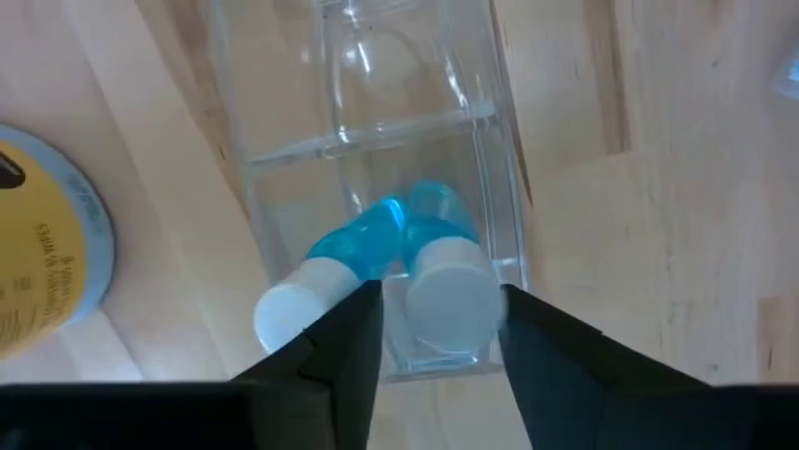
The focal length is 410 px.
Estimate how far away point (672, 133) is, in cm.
16.1
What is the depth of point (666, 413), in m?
0.047
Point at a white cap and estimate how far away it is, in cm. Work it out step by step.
Pixel: (292, 305)
Edges: (256, 334), (344, 263)
Apparent size = √((344 − 256)² + (334 − 263)²) = 113 px
Physical size ≈ 2.7 cm
Distance from the camera = focal length × physical size ÷ apparent size = 410 × 2.7 ÷ 113 = 9.8 cm
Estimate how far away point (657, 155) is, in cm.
16.5
